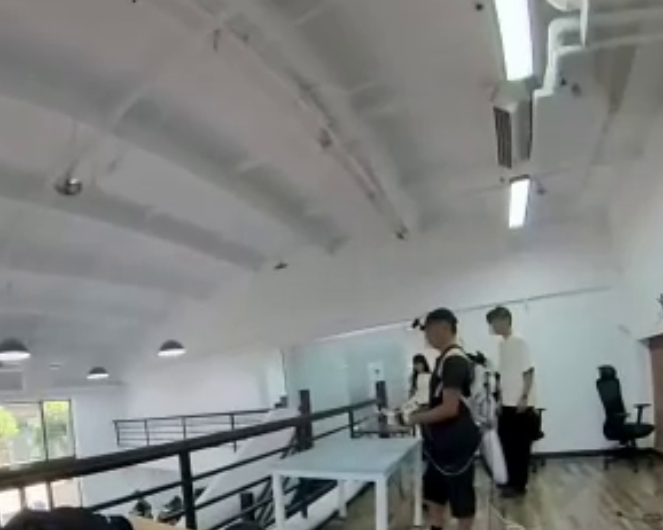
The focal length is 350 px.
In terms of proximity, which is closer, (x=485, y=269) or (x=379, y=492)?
(x=379, y=492)

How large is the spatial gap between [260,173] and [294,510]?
138.94 inches

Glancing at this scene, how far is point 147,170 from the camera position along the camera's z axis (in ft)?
11.758

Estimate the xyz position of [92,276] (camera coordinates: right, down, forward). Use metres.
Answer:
(-3.626, -0.051, 4.710)

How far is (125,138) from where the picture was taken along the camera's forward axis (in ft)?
9.110

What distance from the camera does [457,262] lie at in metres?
5.522

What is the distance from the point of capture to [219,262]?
6.202 meters

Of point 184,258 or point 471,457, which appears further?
point 184,258

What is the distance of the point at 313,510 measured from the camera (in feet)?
8.946

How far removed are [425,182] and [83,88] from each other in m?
3.777

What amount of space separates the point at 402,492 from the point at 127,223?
4591 mm

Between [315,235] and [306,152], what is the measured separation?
1924 mm

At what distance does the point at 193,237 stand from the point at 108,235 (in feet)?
4.134

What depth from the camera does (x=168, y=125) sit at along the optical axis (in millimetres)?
3002

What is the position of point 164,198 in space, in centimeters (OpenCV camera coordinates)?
(-196.7, -93.4, 416.1)

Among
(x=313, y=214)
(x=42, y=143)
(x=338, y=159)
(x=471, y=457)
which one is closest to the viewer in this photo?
(x=471, y=457)

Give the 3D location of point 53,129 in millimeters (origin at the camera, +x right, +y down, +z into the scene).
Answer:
(-2213, -1413, 2523)

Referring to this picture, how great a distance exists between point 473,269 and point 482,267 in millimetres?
131

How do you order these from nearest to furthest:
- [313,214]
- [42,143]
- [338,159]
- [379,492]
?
[379,492] < [42,143] < [338,159] < [313,214]

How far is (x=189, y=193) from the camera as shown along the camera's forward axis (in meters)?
4.229

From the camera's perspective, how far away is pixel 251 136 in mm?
3505

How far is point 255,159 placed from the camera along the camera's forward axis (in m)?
3.864

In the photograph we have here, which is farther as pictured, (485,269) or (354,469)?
(485,269)
